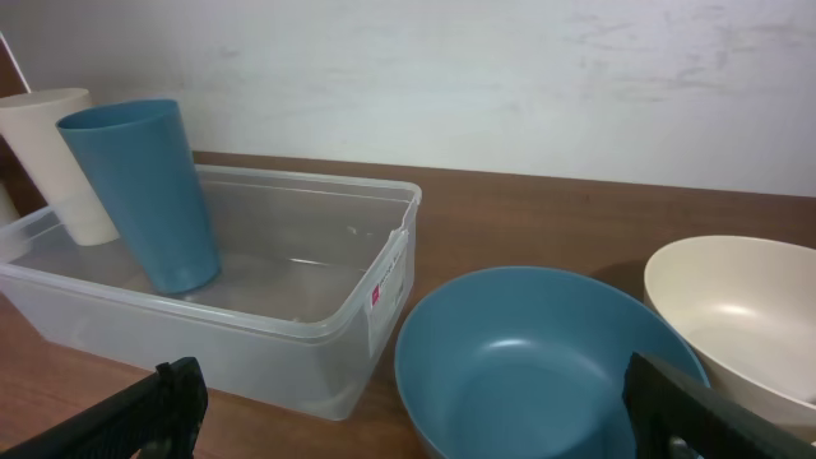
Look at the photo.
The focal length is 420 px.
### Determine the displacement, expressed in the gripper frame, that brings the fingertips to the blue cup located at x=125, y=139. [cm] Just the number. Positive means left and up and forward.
[21.5, 0.2, 24.1]

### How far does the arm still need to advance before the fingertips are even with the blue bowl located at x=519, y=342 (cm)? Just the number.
17.7

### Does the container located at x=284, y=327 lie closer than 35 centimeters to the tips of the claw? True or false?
true

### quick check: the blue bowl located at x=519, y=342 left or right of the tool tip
right

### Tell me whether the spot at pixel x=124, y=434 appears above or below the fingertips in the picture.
below

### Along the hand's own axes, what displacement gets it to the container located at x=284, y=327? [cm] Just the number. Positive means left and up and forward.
[6.6, -7.2, 11.0]

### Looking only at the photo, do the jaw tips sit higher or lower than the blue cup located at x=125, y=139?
lower

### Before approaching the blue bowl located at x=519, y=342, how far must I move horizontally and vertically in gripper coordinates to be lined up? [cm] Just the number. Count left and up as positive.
[-8.6, -13.7]

